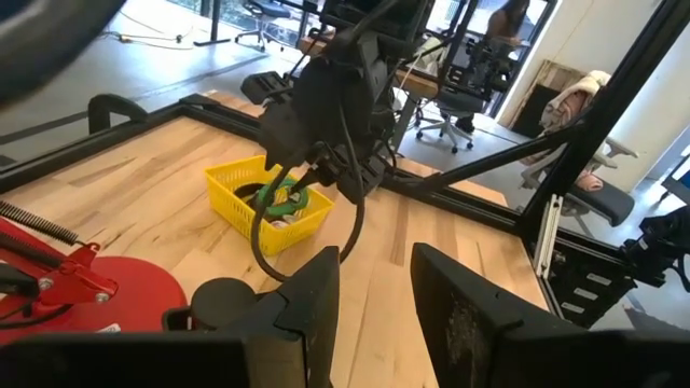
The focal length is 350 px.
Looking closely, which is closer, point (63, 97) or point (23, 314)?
point (23, 314)

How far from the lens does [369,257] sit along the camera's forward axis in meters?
0.506

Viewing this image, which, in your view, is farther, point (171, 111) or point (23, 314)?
point (171, 111)

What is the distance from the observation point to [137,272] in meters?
0.340

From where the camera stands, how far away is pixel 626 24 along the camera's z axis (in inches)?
133.97

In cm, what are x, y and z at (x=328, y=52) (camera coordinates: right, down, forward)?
(-1.4, -10.3, 24.7)

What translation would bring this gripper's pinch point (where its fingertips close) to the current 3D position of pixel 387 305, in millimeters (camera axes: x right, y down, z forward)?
(40, 117, 328)

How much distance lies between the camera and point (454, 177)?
0.662 m

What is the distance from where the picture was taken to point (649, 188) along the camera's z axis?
3.522 m

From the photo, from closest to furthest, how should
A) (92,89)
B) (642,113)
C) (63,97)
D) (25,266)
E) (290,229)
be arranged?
(25,266) → (290,229) → (63,97) → (92,89) → (642,113)

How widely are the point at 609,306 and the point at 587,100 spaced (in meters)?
1.574

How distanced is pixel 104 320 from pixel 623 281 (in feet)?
2.770

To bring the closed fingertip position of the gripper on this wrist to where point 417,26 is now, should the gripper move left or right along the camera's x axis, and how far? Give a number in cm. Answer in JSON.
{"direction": "right", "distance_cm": 4.6}

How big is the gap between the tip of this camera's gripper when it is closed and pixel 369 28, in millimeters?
218

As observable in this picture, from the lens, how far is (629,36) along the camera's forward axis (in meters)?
3.432

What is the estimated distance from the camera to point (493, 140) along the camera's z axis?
399.7cm

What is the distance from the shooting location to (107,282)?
0.901 ft

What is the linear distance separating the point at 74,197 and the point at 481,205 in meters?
0.677

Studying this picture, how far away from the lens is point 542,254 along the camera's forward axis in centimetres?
60.2

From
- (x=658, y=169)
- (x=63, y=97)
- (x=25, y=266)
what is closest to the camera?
(x=25, y=266)

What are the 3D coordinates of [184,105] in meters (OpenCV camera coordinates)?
(-0.333, -0.189, 0.712)

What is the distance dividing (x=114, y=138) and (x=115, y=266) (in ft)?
1.007

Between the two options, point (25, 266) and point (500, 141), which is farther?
point (500, 141)

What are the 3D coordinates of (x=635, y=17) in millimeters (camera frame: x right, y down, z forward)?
(2807, -1749, 3365)

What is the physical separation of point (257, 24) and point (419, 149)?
9.303 feet

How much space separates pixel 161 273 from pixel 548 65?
4.415 metres

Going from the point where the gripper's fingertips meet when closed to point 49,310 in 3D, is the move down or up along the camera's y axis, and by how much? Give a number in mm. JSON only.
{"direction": "down", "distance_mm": 68}
